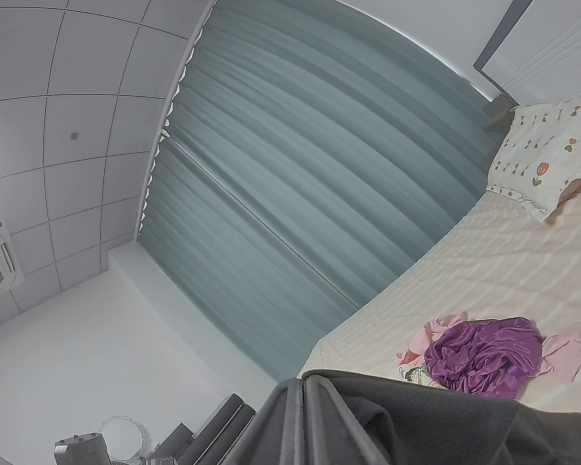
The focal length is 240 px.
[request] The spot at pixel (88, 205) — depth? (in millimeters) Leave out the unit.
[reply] 2115
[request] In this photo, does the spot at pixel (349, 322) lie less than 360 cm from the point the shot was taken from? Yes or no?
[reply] yes
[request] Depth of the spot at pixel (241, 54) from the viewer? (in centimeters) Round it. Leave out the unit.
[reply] 172
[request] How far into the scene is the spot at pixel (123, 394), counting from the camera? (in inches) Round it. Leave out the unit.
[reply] 78
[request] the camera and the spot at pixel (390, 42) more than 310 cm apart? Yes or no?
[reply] no
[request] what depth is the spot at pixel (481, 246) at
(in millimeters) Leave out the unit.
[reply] 740
